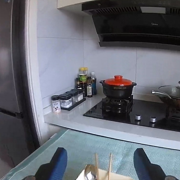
Point 68,102 has a depth from the camera of 103.5 cm.
The real-world distance between point 129,162 and point 53,120 is approximately 55.6 cm.
Looking through the camera, point 129,162 is about 57.3 cm away.
Between point 90,91 and point 53,120, the one that lies farther from the camera is point 90,91.
Point 120,90 lies at roughly 95.3 cm from the camera.
The Euclidean distance from point 90,91 to point 2,30 measures 89.5 cm.
